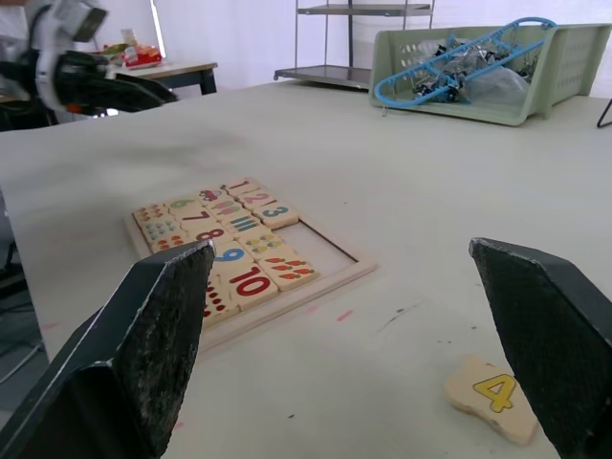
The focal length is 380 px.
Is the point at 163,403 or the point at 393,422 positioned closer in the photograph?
the point at 163,403

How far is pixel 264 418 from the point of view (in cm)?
15.7

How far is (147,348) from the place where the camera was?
0.064 meters

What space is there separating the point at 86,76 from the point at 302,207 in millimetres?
255

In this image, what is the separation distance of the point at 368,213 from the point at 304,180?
95mm

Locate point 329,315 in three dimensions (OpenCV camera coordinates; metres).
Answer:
(0.013, 0.048, 0.209)

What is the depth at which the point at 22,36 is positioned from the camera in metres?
0.354

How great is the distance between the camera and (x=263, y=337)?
0.198 m

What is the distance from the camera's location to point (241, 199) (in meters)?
0.339

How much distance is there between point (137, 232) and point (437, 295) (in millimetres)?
235

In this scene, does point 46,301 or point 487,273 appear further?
point 46,301

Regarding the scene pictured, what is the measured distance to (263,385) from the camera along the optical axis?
0.172 meters

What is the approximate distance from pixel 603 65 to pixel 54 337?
0.838 metres

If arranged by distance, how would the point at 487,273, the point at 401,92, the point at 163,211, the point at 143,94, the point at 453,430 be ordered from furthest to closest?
1. the point at 401,92
2. the point at 143,94
3. the point at 163,211
4. the point at 453,430
5. the point at 487,273

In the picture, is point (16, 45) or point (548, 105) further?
point (548, 105)

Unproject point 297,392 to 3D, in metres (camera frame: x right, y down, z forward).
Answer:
(-0.003, 0.073, 0.167)

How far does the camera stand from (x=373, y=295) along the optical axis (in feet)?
0.726

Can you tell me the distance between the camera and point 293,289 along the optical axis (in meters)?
0.228

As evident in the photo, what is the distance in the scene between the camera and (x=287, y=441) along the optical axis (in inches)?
5.81

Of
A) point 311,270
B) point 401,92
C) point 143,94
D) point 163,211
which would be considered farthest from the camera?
point 401,92

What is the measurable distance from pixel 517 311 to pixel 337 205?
248 millimetres

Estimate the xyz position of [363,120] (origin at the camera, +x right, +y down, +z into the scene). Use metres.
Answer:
(0.087, -0.161, 0.557)

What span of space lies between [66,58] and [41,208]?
0.149 m
